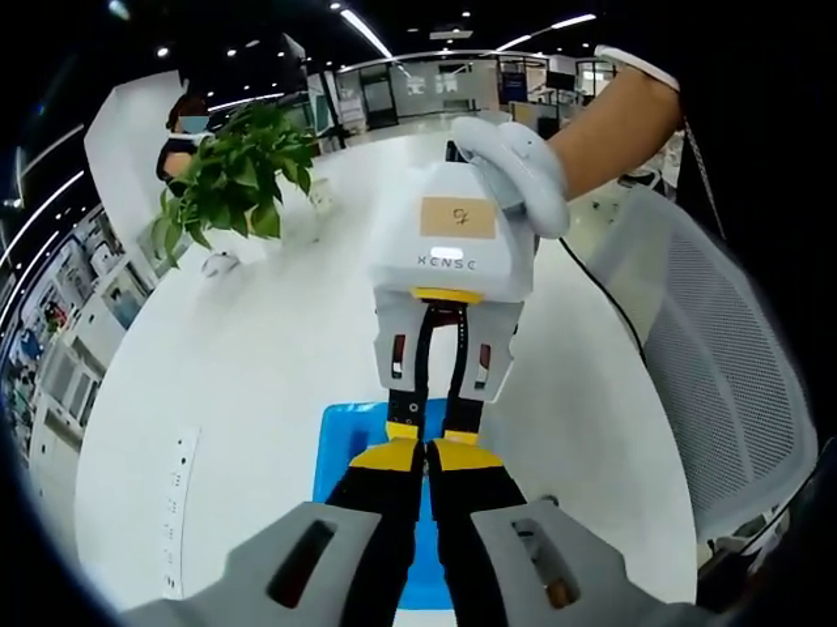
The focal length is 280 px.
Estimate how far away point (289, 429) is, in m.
0.259
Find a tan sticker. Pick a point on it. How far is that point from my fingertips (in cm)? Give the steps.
Where the fingertips would meet: at (432, 443), depth: about 11.6 cm
Tan sticker: at (446, 216), depth: about 9.2 cm
Forward = object depth - fingertip depth = 9.2 - 11.6 = -2.4 cm
Right of the fingertips: about 0.4 cm
Down from the fingertips: about -9.3 cm
Straight-line distance = sqrt(forward^2 + right^2 + down^2) = sqrt((-2.4)^2 + 0.4^2 + (-9.3)^2) = 9.6 cm
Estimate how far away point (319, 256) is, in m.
0.496
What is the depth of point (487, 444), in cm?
22.8
